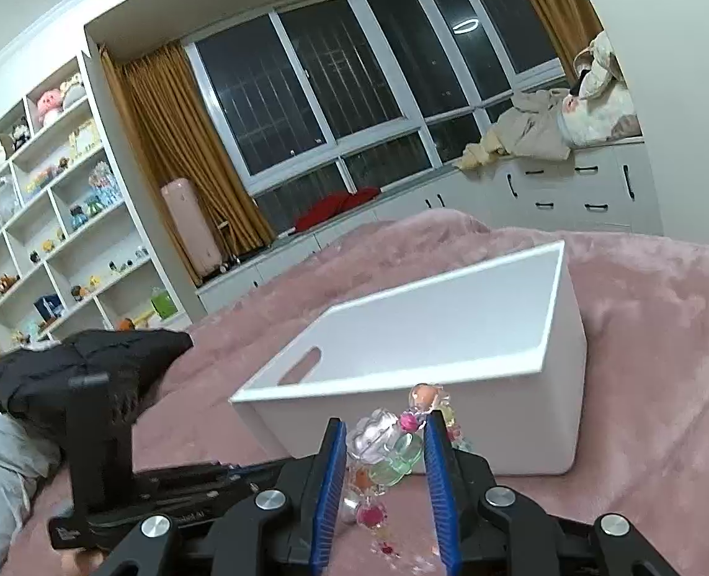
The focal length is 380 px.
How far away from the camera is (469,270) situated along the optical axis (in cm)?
34.5

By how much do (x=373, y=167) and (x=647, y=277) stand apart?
2509mm

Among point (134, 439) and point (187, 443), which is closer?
point (187, 443)

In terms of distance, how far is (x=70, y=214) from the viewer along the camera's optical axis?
143.5cm

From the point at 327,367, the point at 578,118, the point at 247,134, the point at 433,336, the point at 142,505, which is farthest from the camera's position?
the point at 247,134

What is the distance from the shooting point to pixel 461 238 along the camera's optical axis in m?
0.765

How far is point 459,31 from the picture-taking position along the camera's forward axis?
7.624 ft

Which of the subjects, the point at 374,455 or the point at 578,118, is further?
the point at 578,118

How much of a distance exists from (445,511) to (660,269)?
0.407 meters

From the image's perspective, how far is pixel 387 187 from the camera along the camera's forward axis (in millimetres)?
2606

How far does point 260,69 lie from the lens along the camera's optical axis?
7.561 feet

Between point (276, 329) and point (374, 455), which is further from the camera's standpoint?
point (276, 329)

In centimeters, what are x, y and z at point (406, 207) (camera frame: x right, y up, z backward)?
(28.6, 45.4, -209.8)

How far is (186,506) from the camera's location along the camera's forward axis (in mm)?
168

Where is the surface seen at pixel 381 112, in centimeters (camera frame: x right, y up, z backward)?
(17.3, 130.1, -260.3)

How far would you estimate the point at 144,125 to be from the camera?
2002 millimetres

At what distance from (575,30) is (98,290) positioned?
2.541 m

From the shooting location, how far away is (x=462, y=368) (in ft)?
0.630

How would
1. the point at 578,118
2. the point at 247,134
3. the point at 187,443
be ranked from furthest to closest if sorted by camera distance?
the point at 247,134, the point at 578,118, the point at 187,443

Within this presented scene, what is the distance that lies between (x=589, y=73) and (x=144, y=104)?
2.417m

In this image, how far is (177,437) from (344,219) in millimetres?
1662

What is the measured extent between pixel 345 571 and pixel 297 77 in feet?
9.148

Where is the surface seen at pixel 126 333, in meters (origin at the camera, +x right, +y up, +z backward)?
(-0.534, -0.090, -0.771)
